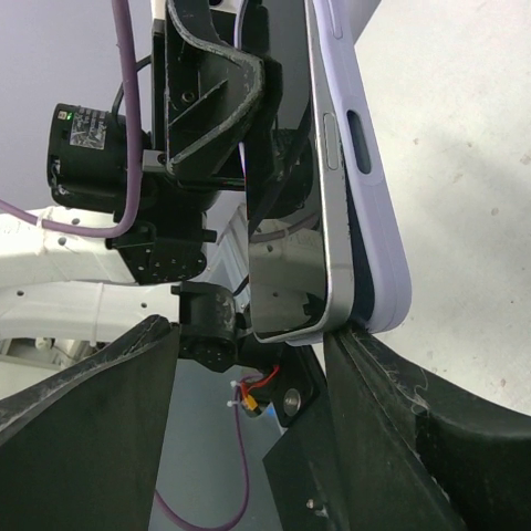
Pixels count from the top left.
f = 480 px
To be in line with the case at (374, 221), the fingertips should slide 3.5 centimeters right.
Measured from the camera, the case at (374, 221) is 13.3 centimeters away.
